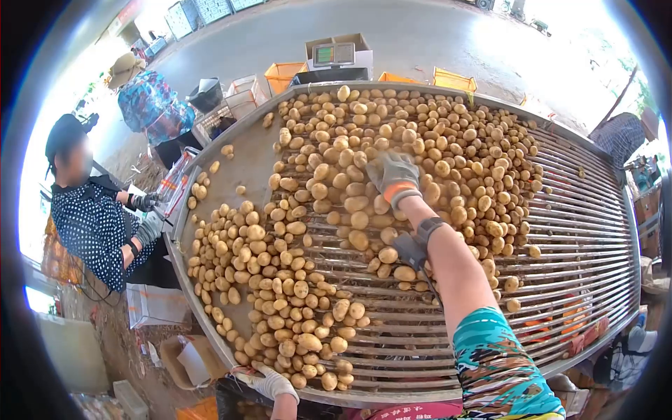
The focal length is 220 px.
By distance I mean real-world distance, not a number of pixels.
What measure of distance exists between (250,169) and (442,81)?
147.8 cm

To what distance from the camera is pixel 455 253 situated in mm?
290

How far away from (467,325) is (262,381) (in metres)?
0.47

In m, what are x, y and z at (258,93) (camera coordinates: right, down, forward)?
(-0.623, -0.894, 1.204)

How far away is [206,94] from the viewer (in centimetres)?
111.5

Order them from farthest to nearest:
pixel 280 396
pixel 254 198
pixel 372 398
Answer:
pixel 254 198 → pixel 372 398 → pixel 280 396

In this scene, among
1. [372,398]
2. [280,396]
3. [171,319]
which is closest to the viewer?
[280,396]

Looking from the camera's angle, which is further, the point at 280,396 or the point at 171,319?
the point at 171,319

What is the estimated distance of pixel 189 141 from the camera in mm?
1215

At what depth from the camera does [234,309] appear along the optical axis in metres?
0.51

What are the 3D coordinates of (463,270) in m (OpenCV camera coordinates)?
(0.159, 0.066, 0.261)

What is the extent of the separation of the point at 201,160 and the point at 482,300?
0.94 metres

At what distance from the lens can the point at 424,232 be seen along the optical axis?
35.7 centimetres

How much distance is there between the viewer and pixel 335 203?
1.847 feet

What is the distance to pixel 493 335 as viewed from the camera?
0.16 meters

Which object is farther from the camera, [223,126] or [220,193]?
[223,126]

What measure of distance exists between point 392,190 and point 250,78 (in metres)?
1.41

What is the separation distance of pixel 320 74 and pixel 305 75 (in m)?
0.08

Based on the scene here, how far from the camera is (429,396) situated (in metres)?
0.36

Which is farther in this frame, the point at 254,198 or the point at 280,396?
the point at 254,198

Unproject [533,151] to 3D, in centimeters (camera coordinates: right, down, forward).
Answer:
(71.4, -27.5, 55.8)

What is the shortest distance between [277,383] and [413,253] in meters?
0.42

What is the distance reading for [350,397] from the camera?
38.4cm
